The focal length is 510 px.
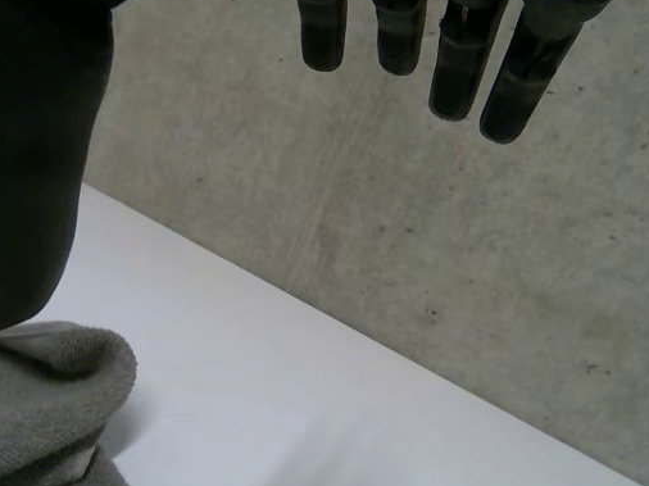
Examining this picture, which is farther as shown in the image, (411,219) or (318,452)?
(411,219)

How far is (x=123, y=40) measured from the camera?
84.2 centimetres

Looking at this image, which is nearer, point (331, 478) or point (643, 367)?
point (331, 478)

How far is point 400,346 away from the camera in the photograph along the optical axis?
728 millimetres

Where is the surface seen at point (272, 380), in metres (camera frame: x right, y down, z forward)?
(-0.057, 0.149, 0.545)

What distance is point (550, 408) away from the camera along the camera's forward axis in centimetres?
66.3

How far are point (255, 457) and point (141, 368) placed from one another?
0.469 feet

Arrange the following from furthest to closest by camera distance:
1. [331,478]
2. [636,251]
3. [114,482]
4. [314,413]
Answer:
1. [636,251]
2. [314,413]
3. [331,478]
4. [114,482]

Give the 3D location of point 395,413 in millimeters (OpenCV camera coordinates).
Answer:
(80, 193, 572)

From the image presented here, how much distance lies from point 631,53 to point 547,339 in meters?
0.349

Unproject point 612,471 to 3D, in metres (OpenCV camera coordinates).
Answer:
(0.359, 0.286, 0.637)

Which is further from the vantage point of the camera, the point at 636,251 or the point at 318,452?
the point at 636,251

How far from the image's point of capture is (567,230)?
0.630m

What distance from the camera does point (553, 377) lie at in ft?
2.155

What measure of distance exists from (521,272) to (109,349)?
1.664ft

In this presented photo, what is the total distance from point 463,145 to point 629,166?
18.8cm

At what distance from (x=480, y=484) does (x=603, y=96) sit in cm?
45.2

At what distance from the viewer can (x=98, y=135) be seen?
2.920 feet

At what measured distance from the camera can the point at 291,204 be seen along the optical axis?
764 mm

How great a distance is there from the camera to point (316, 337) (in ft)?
2.226

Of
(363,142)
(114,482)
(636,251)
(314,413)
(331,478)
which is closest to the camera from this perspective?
(114,482)

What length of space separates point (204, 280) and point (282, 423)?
29.6 centimetres

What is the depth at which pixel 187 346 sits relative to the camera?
54.3cm
